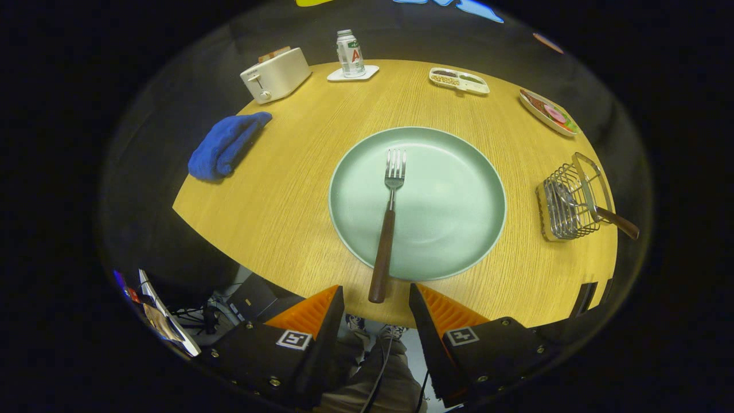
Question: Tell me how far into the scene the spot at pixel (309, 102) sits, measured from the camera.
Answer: About 0.349 meters.

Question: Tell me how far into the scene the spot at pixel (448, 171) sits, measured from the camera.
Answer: About 0.217 meters.

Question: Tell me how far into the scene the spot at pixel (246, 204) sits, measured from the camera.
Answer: About 0.247 meters.

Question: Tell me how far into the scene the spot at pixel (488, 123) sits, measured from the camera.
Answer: About 0.255 meters.

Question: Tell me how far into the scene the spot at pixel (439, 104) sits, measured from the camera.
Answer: About 0.289 meters.

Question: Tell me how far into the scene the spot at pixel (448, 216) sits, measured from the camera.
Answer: About 0.198 meters.

